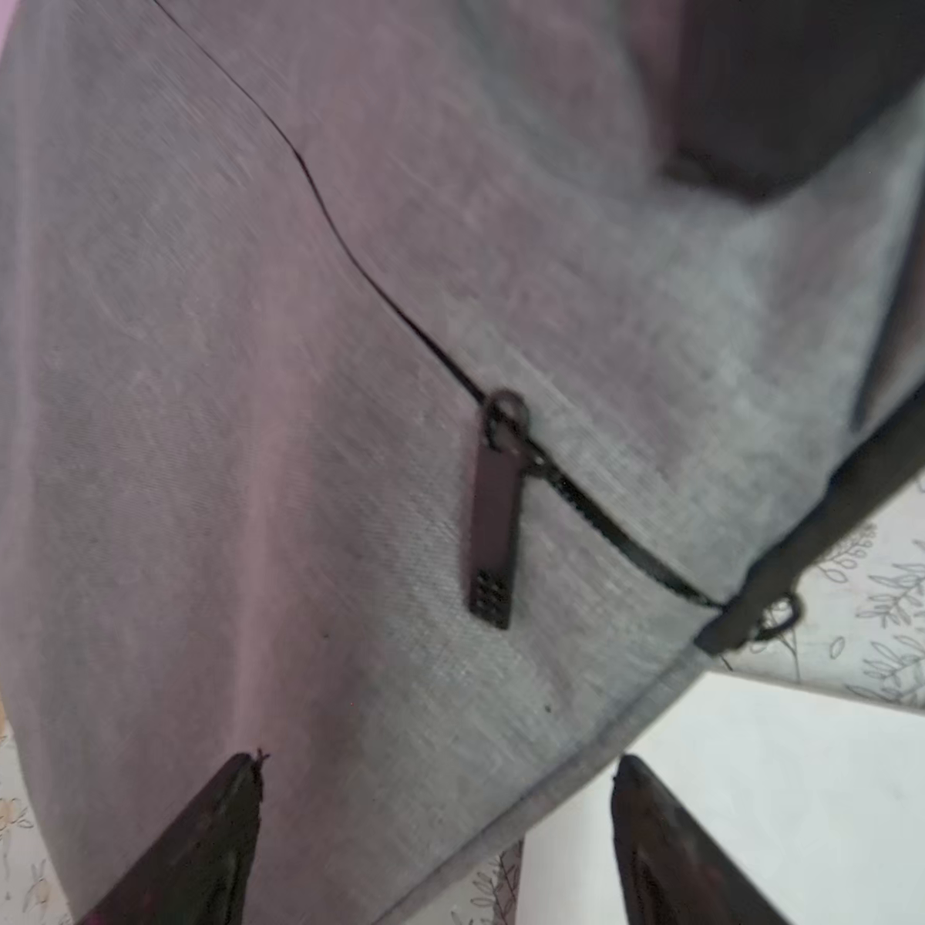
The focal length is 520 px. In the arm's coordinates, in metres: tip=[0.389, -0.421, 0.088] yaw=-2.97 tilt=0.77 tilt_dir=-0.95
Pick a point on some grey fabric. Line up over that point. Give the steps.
Grey fabric: pixel (199, 432)
Spot straight below the gripper: (538, 692)
Offset right in the image: about -0.098 m
Offset up in the image: about 0.077 m
Image right, in the arm's axes = (cos(yaw), sin(yaw)) = (cos(-2.97), sin(-2.97)) = (-0.985, -0.171)
Image up, in the arm's axes = (-sin(yaw), cos(yaw)) = (0.171, -0.985)
Move = offset right * image right + offset up * image up = -0.098 * (-0.985, -0.171) + 0.077 * (0.171, -0.985) = (0.110, -0.059) m
New position = tip + move = (0.389, -0.421) + (0.110, -0.059) = (0.499, -0.480) m
Distance to move = sqrt(0.110^2 + (-0.059)^2) = 0.125 m
Lined up already (within 0.02 m)? 0.125 >= 0.02, so no
